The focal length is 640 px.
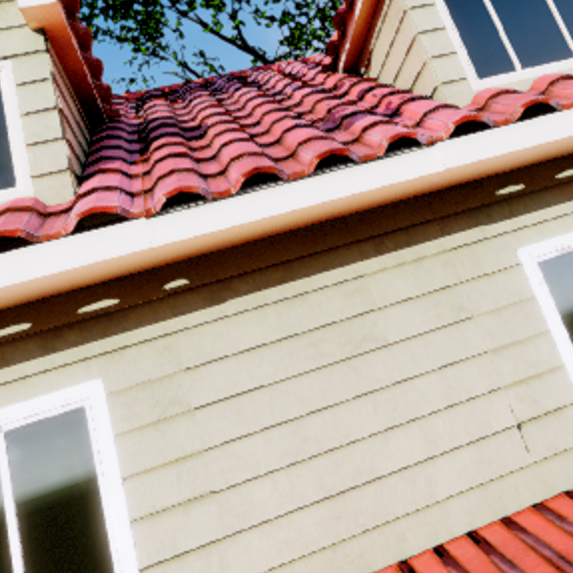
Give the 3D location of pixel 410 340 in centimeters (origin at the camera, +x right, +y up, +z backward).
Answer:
(87, -34, -451)

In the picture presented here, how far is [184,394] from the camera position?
14.2 ft

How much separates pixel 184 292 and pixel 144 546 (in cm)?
149

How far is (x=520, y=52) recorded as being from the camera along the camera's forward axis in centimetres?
508

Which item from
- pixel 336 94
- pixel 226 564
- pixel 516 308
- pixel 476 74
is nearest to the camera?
pixel 226 564

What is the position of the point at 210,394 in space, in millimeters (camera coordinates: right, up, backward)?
(-468, -643, -4342)

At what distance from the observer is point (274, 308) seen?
14.7ft

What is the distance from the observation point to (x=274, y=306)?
4.49 metres

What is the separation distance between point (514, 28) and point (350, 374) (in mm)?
3258

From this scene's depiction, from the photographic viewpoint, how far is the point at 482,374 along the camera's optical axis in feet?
14.7

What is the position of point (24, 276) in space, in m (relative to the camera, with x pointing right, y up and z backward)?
(-1.51, 0.10, -3.91)

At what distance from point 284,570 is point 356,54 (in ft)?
15.7

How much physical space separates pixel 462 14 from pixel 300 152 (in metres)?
2.10

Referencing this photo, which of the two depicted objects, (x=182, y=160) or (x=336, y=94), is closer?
(x=182, y=160)

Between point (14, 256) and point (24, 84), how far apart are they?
1515 mm

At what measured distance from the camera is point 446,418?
14.5 feet

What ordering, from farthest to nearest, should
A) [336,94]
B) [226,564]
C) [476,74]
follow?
1. [336,94]
2. [476,74]
3. [226,564]

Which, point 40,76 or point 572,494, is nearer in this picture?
point 572,494

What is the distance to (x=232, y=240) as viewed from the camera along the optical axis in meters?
4.40

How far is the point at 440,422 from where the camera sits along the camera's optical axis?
4.42 metres

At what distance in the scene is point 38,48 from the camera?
470 cm

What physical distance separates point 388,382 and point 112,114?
433 cm

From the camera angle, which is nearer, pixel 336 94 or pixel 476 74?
pixel 476 74
